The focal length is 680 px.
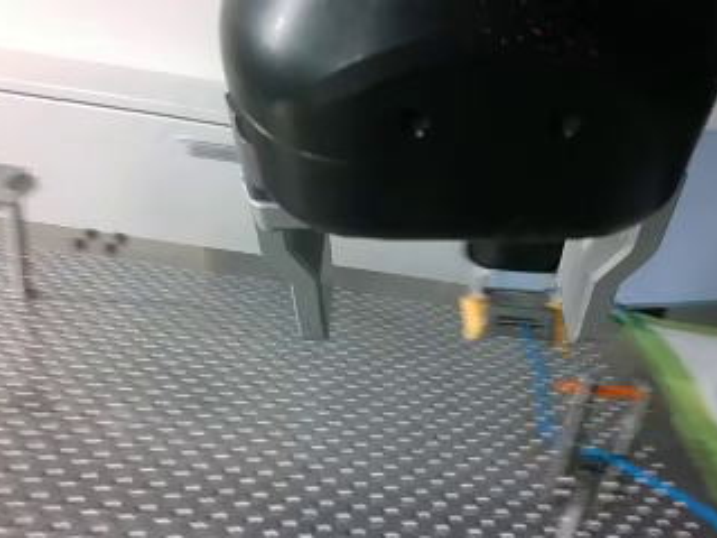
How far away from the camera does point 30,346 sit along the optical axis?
0.53m

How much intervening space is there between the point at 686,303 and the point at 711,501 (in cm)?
33.7

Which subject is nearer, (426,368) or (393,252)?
(426,368)

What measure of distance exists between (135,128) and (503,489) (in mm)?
937

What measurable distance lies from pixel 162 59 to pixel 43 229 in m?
0.58

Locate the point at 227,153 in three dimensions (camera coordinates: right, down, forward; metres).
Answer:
(-0.220, -0.194, 1.171)

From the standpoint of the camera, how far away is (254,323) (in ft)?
1.99

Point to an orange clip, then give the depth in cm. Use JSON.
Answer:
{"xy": [599, 391], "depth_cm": 26.7}

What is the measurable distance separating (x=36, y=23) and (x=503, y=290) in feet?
3.54

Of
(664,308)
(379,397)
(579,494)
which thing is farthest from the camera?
(664,308)

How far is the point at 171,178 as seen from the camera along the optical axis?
3.894 feet

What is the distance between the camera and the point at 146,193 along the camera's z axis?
47.16 inches

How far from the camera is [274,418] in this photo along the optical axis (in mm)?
486

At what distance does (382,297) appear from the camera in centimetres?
69.5

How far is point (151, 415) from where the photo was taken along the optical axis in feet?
1.54

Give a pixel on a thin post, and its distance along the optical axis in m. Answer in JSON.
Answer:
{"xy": [572, 471], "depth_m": 0.278}

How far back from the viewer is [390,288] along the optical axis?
2.354 feet

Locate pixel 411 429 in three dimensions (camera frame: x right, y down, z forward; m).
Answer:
(0.038, 0.117, 0.492)

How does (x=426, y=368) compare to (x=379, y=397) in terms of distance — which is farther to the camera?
(x=426, y=368)
